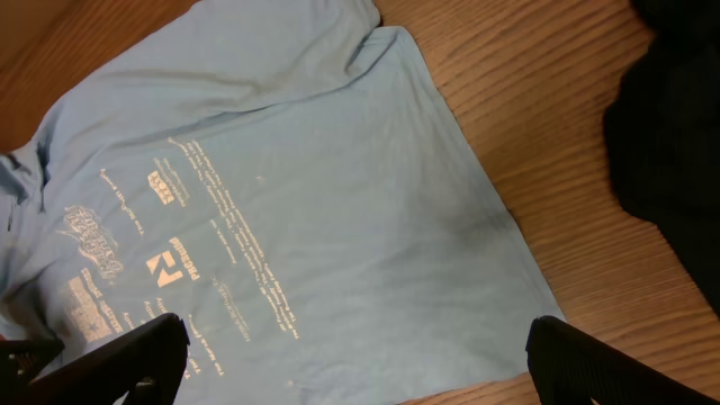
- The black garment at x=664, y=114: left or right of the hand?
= right
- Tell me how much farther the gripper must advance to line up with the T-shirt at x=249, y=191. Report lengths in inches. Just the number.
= 11.3
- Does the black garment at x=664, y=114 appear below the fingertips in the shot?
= No.
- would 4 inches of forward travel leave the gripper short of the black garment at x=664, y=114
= Yes.
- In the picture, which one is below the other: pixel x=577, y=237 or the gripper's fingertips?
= The gripper's fingertips.
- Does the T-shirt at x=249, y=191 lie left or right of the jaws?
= left
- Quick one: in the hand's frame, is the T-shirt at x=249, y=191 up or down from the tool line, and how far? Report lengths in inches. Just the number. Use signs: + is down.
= 3.2
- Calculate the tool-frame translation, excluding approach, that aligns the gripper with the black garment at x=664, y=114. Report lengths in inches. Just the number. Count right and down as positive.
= [7.8, -1.0]
